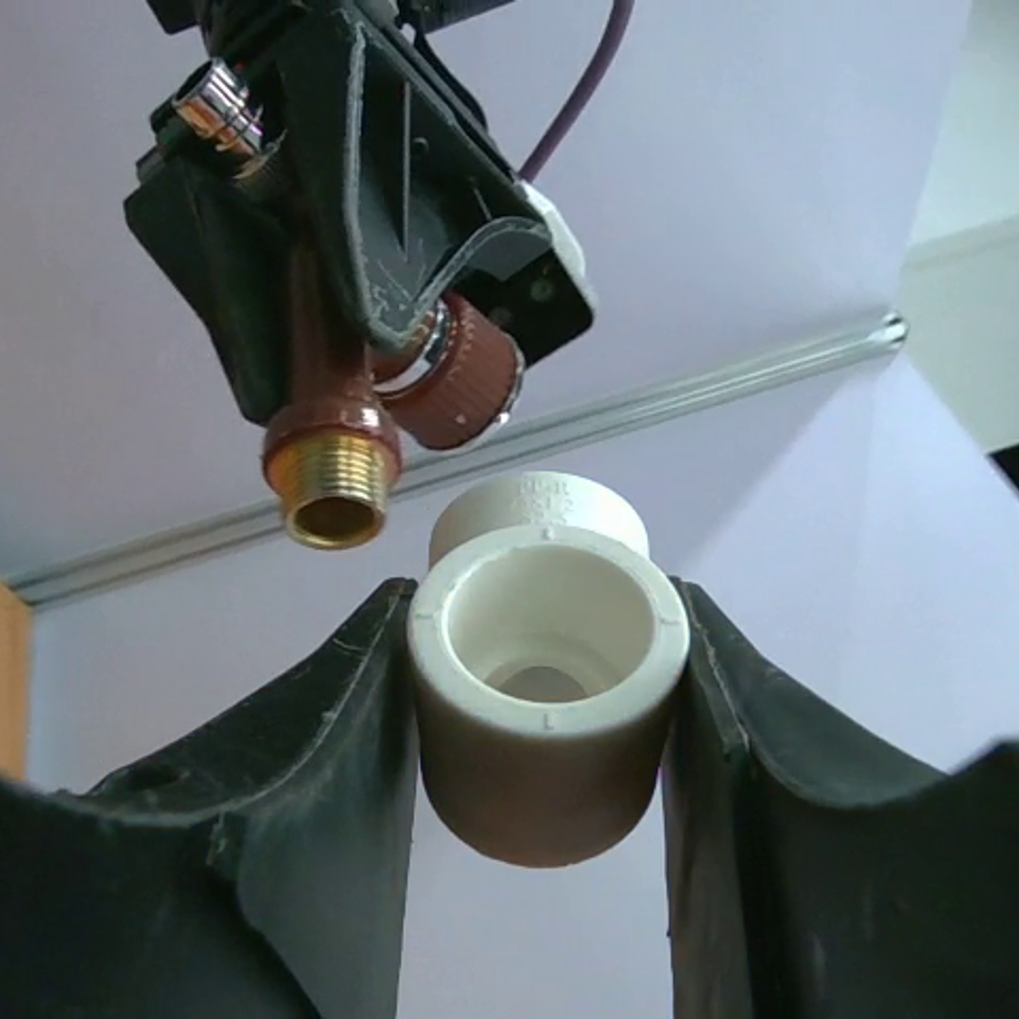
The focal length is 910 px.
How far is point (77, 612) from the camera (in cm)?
89.2
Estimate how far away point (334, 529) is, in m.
0.176
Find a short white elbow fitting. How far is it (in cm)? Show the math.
Location: (550, 635)
Endpoints: (494, 856), (586, 481)
Apparent span = sqrt((586 - 494)**2 + (856 - 481)**2) = 386 px
Physical span ~ 5.5 cm
Distance from the camera = focal length * physical span / apparent span = 910 * 5.5 / 386 = 13.0 cm
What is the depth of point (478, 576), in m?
0.120
